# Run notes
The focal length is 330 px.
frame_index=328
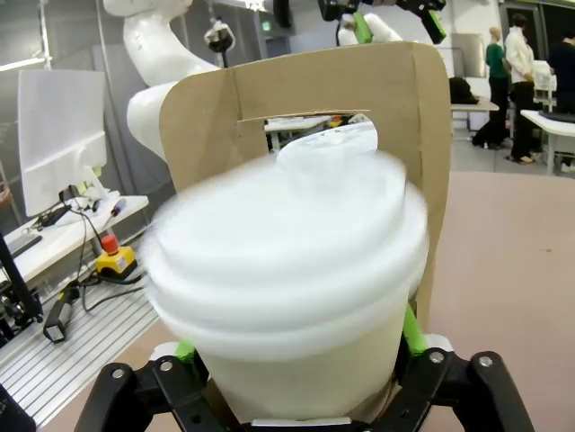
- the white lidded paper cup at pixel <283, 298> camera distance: 6.3 cm.
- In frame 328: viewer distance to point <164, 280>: 7.0 cm.
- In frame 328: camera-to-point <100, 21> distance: 272.6 cm.
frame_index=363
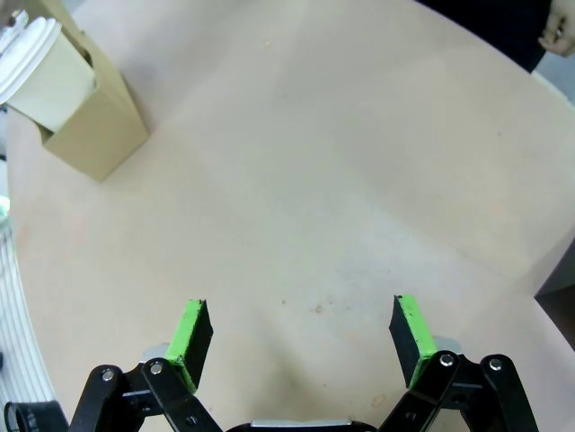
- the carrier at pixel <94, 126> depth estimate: 26.9 cm.
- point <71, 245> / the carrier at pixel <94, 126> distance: 14.0 cm.
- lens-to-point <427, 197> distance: 23.4 cm.
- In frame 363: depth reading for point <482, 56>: 26.0 cm.
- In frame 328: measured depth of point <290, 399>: 8.0 cm.
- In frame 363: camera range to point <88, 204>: 32.6 cm.
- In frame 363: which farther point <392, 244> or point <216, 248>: Point <216, 248>.
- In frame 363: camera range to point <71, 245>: 31.5 cm.
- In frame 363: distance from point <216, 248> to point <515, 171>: 25.7 cm.
